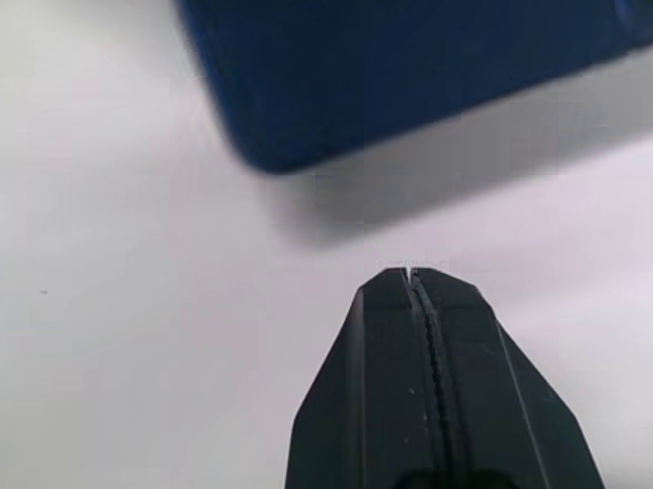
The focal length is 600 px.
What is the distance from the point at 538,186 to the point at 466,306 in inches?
4.69

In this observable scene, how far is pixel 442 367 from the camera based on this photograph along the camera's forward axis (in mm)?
68

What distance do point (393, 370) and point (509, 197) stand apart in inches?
4.81

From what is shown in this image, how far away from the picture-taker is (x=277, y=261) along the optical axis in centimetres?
15.5

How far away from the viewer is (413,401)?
6.4 cm

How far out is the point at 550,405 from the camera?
0.065 metres

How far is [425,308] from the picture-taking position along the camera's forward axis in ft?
0.253

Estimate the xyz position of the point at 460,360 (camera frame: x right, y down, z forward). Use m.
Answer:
(0.015, 0.013, 0.068)

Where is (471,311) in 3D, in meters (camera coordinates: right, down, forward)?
(0.018, 0.008, 0.073)

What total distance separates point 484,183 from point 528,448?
0.127 m

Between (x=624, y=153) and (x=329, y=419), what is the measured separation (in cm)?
16.7

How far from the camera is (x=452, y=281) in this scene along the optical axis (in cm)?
8.5

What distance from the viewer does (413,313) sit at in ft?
0.253

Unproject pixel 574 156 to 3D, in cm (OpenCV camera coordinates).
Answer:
(7.9, -2.8, 18.7)

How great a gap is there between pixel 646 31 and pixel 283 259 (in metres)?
0.111

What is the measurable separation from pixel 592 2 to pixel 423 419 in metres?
0.128

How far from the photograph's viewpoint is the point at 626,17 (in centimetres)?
14.9

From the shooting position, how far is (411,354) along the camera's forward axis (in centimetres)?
7.0
